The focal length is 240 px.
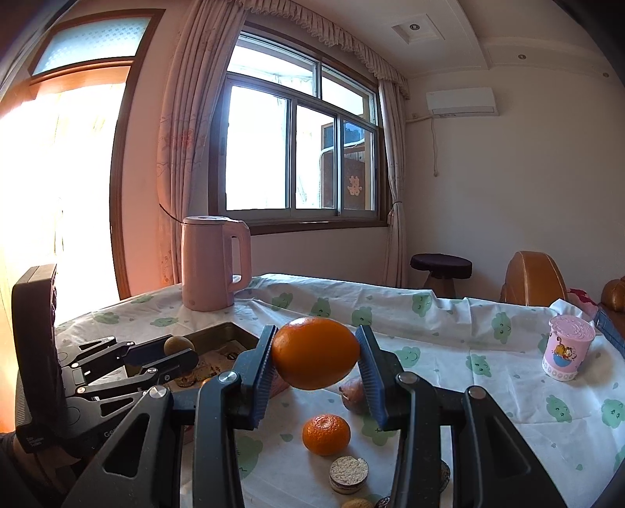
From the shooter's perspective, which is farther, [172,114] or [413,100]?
[413,100]

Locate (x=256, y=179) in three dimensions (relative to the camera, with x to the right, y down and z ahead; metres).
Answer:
(-0.378, -0.580, 1.445)

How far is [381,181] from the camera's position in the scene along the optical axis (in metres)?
2.286

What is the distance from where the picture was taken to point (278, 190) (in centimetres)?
158.2

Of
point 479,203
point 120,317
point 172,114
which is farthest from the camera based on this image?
point 479,203

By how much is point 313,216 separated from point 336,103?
117.8 cm

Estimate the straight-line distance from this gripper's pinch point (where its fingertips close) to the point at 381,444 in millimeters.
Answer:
172

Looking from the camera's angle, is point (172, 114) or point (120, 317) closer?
point (120, 317)

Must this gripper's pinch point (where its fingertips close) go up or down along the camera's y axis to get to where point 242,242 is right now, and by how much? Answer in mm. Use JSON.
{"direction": "up", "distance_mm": 96}

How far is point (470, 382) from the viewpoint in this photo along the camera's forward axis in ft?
0.864

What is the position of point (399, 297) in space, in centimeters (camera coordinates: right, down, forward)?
(17.2, 5.8, 46.5)

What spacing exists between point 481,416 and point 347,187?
221.0 cm

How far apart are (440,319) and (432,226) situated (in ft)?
7.380

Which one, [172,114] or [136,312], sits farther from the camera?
[172,114]

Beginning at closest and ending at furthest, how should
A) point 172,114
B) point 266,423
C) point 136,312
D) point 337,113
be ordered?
point 266,423
point 136,312
point 172,114
point 337,113

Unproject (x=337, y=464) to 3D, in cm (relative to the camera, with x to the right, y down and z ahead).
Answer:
(1.9, 16.4, 15.2)

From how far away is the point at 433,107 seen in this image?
1.911 m

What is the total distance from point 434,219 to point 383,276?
0.841 metres

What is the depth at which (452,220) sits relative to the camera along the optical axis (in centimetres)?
215.8

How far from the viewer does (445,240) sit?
7.373 ft

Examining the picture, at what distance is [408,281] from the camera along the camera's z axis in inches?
97.47

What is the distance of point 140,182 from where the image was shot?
0.866m

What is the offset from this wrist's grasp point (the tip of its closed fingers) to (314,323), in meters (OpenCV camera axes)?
(-0.001, -0.014, -0.032)

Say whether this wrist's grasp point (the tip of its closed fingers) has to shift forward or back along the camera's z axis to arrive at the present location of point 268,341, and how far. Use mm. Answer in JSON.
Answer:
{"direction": "back", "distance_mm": 32}

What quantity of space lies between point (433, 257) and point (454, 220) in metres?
0.515

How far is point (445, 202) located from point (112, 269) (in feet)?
9.176

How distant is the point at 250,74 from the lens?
1214mm
